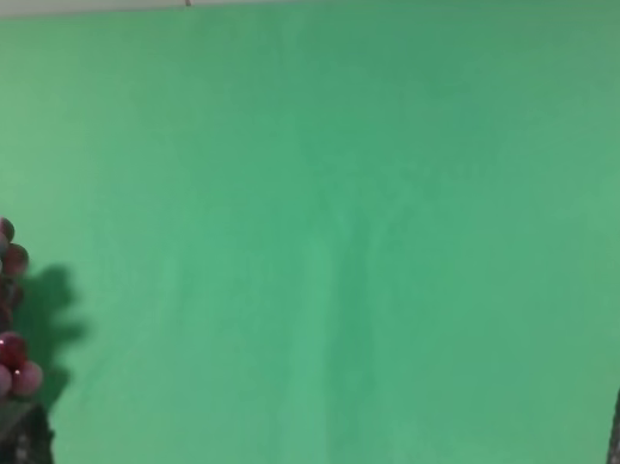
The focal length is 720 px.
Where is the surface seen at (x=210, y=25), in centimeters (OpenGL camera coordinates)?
(-8.4, 17.6, -61.7)

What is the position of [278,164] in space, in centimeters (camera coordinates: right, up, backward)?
(-2.2, 4.8, -50.2)

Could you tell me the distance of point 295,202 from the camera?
0.477m

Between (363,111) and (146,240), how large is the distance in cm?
18.9

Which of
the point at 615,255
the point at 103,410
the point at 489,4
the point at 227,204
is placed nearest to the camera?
the point at 103,410

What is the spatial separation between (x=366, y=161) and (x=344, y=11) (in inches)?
7.38

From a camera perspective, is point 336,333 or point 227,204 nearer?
point 336,333

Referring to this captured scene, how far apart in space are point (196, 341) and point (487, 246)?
7.32 inches

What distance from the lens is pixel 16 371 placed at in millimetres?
373

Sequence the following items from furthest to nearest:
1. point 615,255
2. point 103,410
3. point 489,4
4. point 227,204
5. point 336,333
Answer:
point 489,4
point 227,204
point 615,255
point 336,333
point 103,410

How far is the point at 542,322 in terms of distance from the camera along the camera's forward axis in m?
0.407

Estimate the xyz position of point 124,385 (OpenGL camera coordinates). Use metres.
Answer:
(-0.100, -0.084, -0.389)

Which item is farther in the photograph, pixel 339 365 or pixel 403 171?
pixel 403 171

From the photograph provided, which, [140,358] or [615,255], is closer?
[140,358]

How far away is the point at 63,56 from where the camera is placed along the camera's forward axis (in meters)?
0.595

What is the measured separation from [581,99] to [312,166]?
0.676 ft

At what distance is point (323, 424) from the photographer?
0.370 m

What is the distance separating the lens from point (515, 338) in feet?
1.316

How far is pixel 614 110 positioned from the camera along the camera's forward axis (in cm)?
52.6

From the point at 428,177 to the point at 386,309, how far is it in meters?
0.114

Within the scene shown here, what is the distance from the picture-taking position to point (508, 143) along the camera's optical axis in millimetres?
507

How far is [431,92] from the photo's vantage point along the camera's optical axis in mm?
547

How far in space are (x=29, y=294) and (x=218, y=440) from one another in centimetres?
15.5
